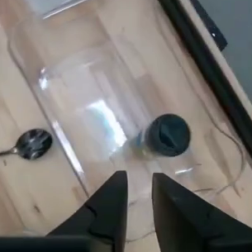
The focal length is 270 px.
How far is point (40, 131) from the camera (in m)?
0.35
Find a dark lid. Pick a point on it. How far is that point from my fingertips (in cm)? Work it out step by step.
Where the fingertips would meet: at (141, 183), depth ~ 10.9 cm
Dark lid: at (168, 136), depth ~ 27.4 cm
Forward = object depth - fingertip depth = 27.4 - 10.9 = 16.5 cm
Right of the fingertips ~ 4.3 cm
Down from the fingertips ~ -2.0 cm
Distance = sqrt(forward**2 + right**2 + down**2) = sqrt(16.5**2 + 4.3**2 + (-2.0)**2) = 17.2 cm
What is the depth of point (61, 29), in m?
0.39
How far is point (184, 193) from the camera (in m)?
0.08
